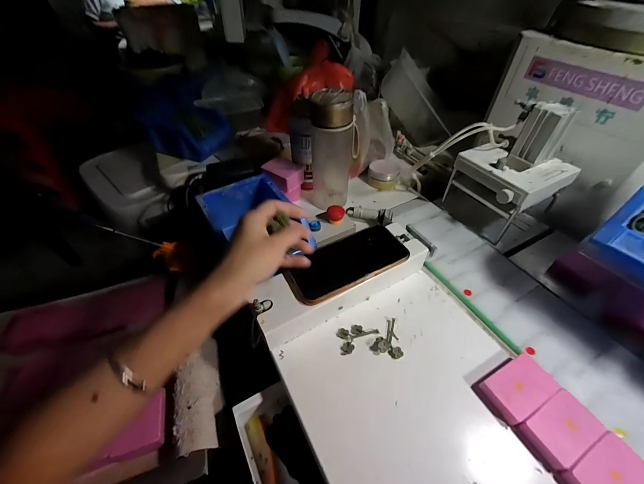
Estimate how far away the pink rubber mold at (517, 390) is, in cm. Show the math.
Endpoints: (491, 410), (540, 366)
Real size ≈ 7.3 cm
Size in the image = √((540 - 491)² + (410 - 366)²) = 66 px
Focal length ≈ 280 px
Depth = focal length · real size / size in the image = 280 · 7.3 / 66 = 31.0 cm
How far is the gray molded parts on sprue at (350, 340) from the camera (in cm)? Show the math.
Endpoints: (342, 343), (379, 333)
Real size ≈ 4.8 cm
Size in the image = √((379 - 342)² + (343 - 333)²) = 38 px
Depth = focal length · real size / size in the image = 280 · 4.8 / 38 = 35.4 cm
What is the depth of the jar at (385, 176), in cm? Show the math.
Endpoints: (367, 174), (400, 174)
Real size ≈ 7.1 cm
Size in the image = 400 - 367 = 33 px
Depth = focal length · real size / size in the image = 280 · 7.1 / 33 = 60.2 cm
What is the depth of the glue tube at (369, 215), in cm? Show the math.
Endpoints: (345, 212), (392, 218)
Real size ≈ 8.2 cm
Size in the image = √((392 - 345)² + (218 - 212)²) = 47 px
Depth = focal length · real size / size in the image = 280 · 8.2 / 47 = 48.9 cm
